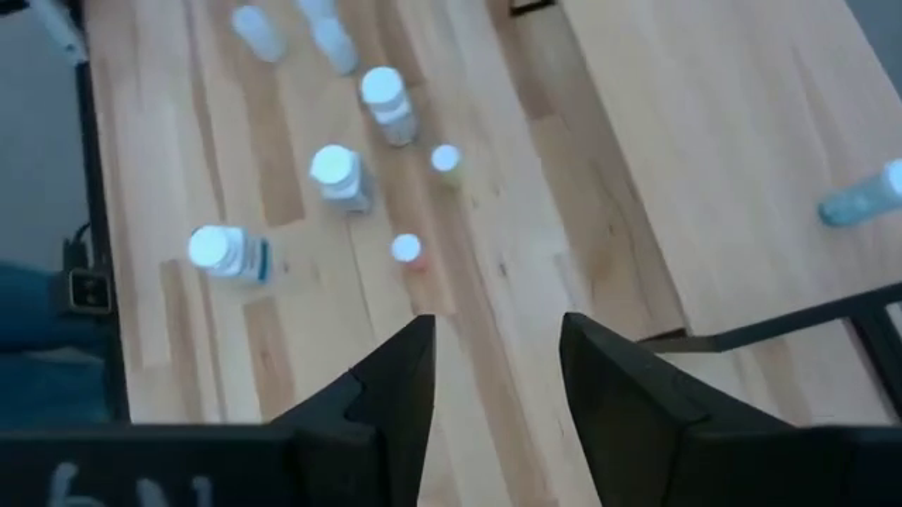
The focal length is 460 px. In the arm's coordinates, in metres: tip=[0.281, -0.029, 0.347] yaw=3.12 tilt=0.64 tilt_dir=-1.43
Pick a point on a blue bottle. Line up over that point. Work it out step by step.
Blue bottle: at (861, 197)
Spot straight below the gripper: (507, 375)
Gap right in the image ≈ 0.221 m
Gap up in the image ≈ 0.102 m
Image right, in the arm's axes = (cos(yaw), sin(yaw)) = (cos(3.12), sin(3.12)) = (-1.000, 0.022)
Image up, in the arm's axes = (-sin(yaw), cos(yaw)) = (-0.022, -1.000)
Move = gap right * image right + gap up * image up = 0.221 * (-1.000, 0.022) + 0.102 * (-0.022, -1.000) = (-0.223, -0.097) m
New position = tip + move = (0.281, -0.029) + (-0.223, -0.097) = (0.058, -0.126) m
Length of the move = sqrt((-0.223)^2 + (-0.097)^2) = 0.243 m
Lined up already (within 0.02 m)? 0.243 >= 0.02, so no
